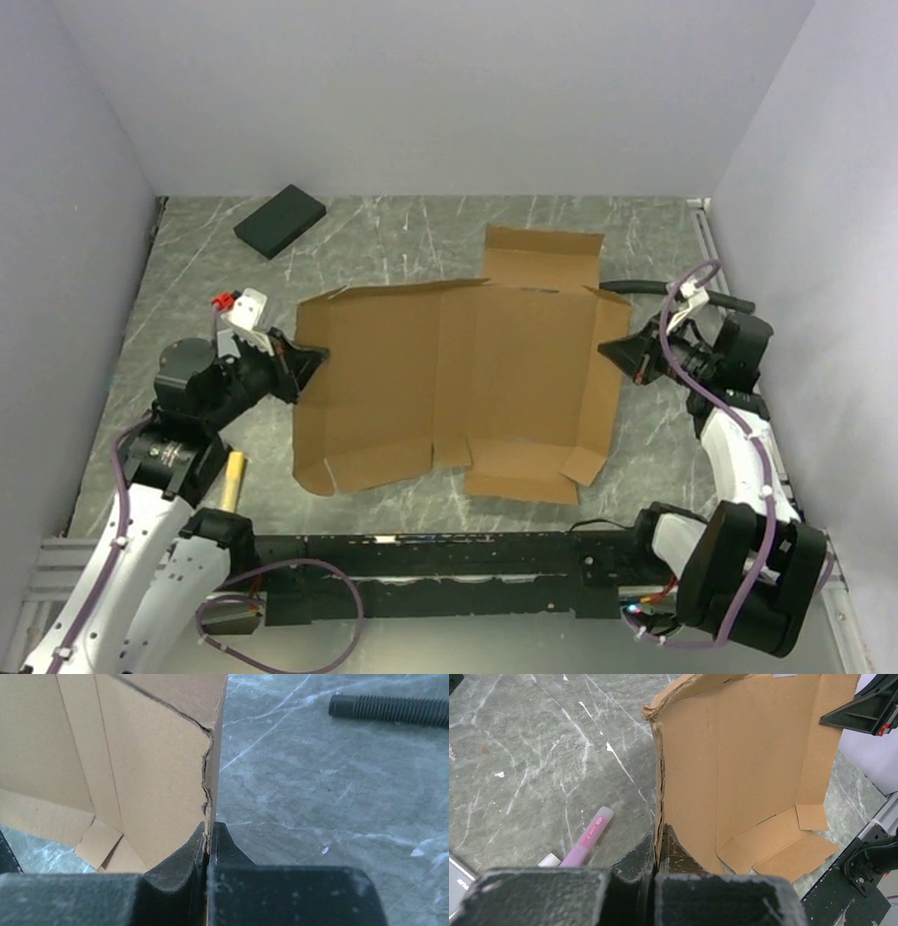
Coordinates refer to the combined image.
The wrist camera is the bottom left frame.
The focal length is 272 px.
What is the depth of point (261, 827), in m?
0.297
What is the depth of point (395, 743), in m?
0.273
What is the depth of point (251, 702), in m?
0.371
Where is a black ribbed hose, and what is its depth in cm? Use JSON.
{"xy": [410, 710], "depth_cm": 26.0}
